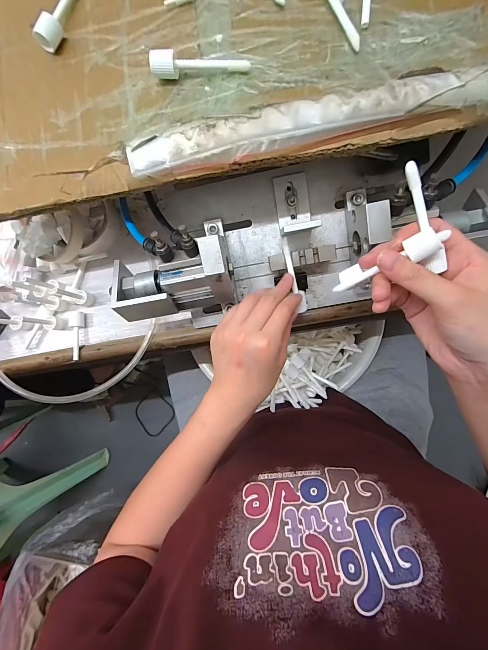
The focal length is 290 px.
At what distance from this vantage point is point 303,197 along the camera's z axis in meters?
0.320

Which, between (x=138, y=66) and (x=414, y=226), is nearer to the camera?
(x=414, y=226)

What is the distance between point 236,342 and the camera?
26.4cm

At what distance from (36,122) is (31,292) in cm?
21.0

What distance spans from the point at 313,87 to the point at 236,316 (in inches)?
7.94

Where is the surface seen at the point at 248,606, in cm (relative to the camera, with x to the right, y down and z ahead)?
(0.2, 16.3, 17.0)

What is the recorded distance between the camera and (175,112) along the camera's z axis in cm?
25.6

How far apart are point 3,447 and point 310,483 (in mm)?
1432

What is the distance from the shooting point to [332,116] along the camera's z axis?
0.225 m

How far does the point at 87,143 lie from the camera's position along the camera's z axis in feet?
0.876

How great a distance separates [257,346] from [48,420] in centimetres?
126.4

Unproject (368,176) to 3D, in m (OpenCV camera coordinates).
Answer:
(0.134, -0.160, 0.316)

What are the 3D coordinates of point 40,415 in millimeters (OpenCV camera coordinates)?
(-813, 364, 1175)

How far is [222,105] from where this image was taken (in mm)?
248

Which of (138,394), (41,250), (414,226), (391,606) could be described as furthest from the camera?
(138,394)

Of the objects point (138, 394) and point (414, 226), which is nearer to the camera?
point (414, 226)

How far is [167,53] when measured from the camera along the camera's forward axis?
9.37 inches

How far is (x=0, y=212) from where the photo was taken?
0.911 feet

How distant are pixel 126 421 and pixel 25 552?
476mm

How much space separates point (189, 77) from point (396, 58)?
17.3 centimetres

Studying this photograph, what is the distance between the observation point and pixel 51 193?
27.0 cm

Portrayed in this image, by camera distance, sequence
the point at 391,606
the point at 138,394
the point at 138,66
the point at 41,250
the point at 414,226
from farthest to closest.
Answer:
1. the point at 138,394
2. the point at 41,250
3. the point at 138,66
4. the point at 414,226
5. the point at 391,606
